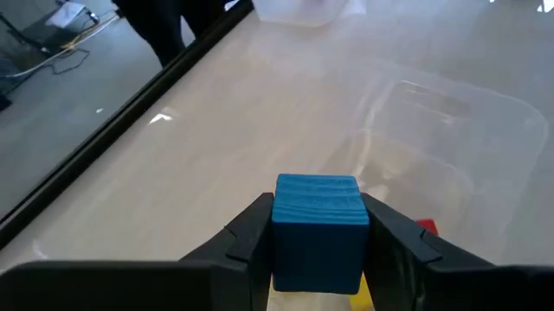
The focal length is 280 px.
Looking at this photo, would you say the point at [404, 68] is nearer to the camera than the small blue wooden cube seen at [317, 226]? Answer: No.
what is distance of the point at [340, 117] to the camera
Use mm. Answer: Approximately 303 millimetres.
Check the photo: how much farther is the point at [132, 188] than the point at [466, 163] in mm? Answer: Approximately 55 millimetres.
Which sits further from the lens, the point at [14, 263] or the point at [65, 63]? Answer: The point at [65, 63].
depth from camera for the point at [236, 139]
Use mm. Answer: Approximately 313 millimetres.
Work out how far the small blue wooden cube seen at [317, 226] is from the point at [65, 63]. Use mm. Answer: Approximately 2762 millimetres.
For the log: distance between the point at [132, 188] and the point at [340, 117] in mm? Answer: Approximately 238 millimetres.
